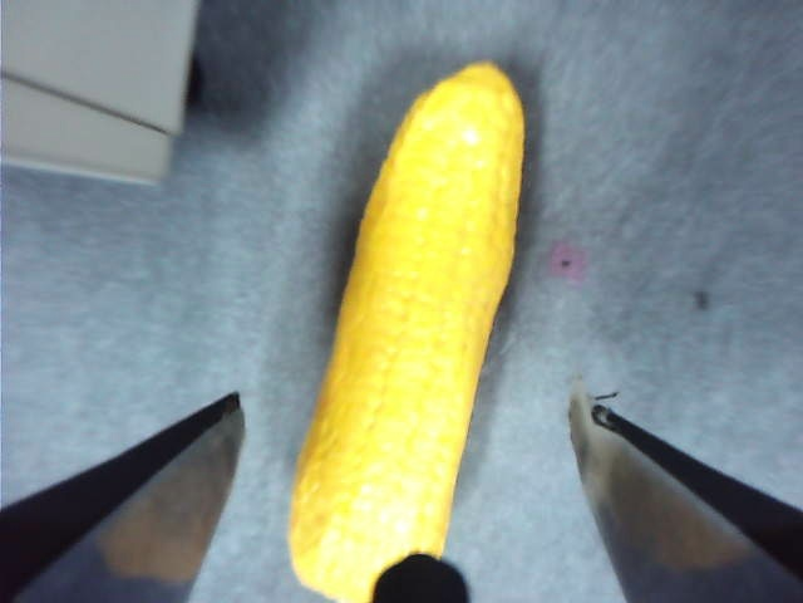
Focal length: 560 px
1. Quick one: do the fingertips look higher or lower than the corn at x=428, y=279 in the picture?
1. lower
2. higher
1.
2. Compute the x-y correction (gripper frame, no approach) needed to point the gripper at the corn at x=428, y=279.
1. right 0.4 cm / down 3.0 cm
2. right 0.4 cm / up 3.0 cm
2.
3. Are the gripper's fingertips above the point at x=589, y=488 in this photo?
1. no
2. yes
2.
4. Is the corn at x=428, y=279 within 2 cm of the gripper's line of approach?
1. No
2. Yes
1.
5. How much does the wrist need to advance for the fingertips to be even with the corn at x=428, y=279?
0.7 cm.
